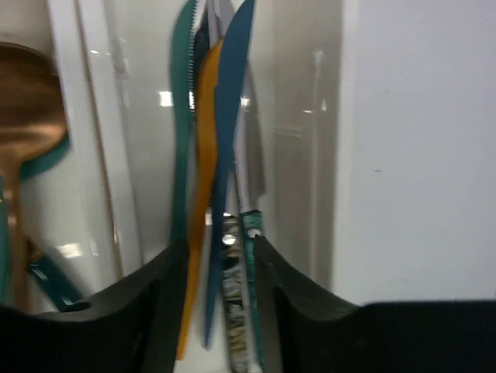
Nudge the orange knife at (201,149) a little rightward in the picture: are the copper spoon at (10,92) and the orange knife at (201,149) then further apart or closer together?
further apart
A vertical partition drawn in the image halfway between the copper spoon at (10,92) and the blue knife at (230,124) splits the picture in two. Which part holds the copper spoon at (10,92): right or left?
left
If this image loads line by line from the top down, which of the orange knife at (201,149) or the copper spoon at (10,92) appears on screen first?
the copper spoon
If a horizontal line swept down the image from its top edge, which would it touch first, the orange knife at (201,149) or the copper spoon at (10,92)?
the copper spoon
